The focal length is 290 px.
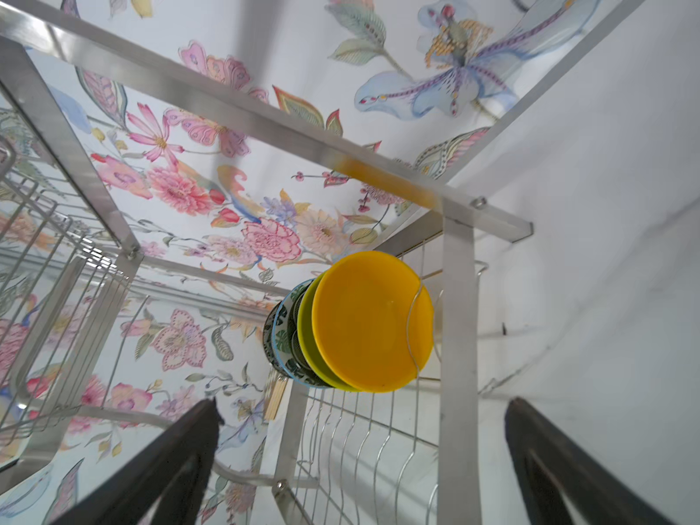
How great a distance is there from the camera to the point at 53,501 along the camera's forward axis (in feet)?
2.326

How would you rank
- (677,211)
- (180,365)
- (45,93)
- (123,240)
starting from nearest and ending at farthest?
(677,211), (45,93), (123,240), (180,365)

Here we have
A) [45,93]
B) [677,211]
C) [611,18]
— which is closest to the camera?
[677,211]

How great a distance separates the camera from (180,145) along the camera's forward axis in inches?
17.19

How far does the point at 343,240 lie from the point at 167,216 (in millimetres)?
360

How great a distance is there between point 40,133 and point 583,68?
40.1cm

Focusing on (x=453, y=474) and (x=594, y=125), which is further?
(x=594, y=125)

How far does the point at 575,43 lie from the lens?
252 millimetres

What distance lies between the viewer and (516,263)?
9.12 inches

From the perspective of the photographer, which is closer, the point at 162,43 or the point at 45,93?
the point at 45,93

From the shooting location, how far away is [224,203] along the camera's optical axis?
547 millimetres

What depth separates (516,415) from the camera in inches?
3.51

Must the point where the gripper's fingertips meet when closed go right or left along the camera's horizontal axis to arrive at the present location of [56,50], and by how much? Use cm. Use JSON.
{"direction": "left", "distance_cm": 15.4}

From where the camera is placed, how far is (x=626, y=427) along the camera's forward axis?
0.486ft

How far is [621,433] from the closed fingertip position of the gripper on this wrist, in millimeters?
151

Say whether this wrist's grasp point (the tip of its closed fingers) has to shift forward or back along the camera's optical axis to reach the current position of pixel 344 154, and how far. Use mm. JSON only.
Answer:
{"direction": "forward", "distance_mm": 84}

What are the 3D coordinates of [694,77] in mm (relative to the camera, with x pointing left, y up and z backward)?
(-192, 96, -153)

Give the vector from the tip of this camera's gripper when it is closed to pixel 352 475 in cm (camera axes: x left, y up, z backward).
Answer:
(-0.3, -20.2, -28.2)

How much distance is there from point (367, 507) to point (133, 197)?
60.6cm

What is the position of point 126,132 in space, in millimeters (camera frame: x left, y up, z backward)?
(324, 177, -428)

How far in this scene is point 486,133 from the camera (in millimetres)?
334

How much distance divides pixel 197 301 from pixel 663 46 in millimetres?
1061

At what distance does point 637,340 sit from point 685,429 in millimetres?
38

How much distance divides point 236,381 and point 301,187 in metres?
0.702

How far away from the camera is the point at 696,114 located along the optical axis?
14.9 centimetres

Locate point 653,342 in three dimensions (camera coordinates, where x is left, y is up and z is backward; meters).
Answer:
(-0.153, -0.038, -0.145)

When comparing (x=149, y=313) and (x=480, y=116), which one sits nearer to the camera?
(x=480, y=116)
